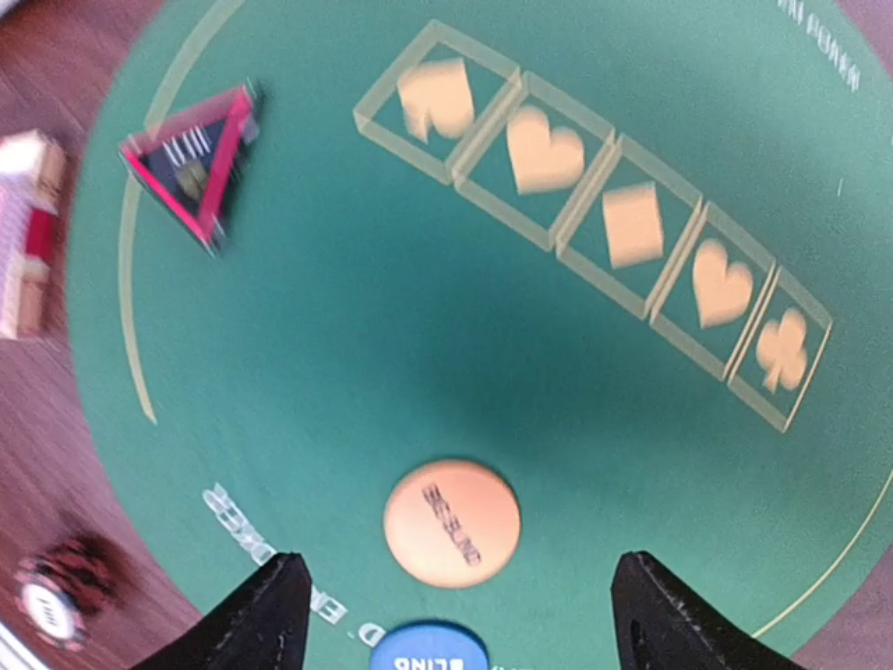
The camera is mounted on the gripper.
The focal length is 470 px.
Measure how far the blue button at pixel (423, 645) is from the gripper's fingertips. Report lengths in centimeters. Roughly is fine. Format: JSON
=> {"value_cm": 10}
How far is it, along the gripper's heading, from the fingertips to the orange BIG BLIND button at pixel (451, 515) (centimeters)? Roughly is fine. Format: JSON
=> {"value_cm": 6}
